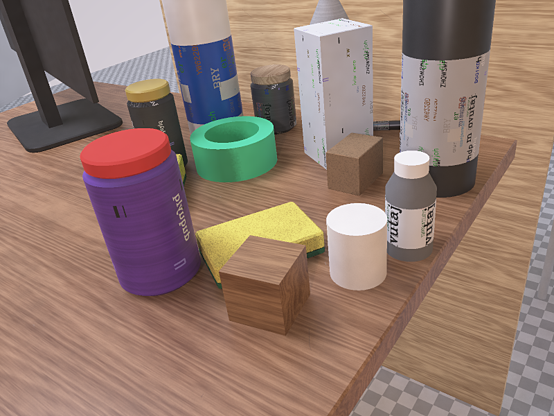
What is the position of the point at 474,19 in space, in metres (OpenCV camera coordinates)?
(0.185, -0.177, 0.456)

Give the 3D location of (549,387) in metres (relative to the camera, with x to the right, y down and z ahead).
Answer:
(0.766, 0.503, 1.366)

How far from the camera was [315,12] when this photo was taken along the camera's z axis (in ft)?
2.14

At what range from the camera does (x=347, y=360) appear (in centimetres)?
36.9

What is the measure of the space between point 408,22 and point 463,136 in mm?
131

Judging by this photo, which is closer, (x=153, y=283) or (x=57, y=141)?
(x=153, y=283)

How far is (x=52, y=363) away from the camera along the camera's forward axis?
39.9cm

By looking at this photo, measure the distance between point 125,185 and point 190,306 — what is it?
125 mm

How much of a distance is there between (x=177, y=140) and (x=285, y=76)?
7.57 inches

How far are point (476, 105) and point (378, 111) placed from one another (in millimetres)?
589

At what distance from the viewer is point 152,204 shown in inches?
16.06

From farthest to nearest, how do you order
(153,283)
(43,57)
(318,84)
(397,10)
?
(397,10) > (43,57) > (318,84) > (153,283)

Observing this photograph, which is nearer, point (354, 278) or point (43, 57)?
point (354, 278)

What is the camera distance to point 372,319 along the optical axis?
0.40m

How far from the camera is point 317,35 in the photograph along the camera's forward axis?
1.833 feet

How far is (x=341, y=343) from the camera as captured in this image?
0.38 metres

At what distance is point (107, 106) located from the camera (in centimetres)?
99.4

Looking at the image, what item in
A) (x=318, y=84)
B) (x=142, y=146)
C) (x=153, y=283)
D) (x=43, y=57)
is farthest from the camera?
(x=43, y=57)

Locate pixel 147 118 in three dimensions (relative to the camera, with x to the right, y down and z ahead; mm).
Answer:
(-168, -116, 631)

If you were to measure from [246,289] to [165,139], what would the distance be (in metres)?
0.14

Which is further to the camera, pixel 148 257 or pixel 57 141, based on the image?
pixel 57 141

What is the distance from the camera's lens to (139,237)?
41.8 cm

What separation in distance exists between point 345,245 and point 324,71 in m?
0.25
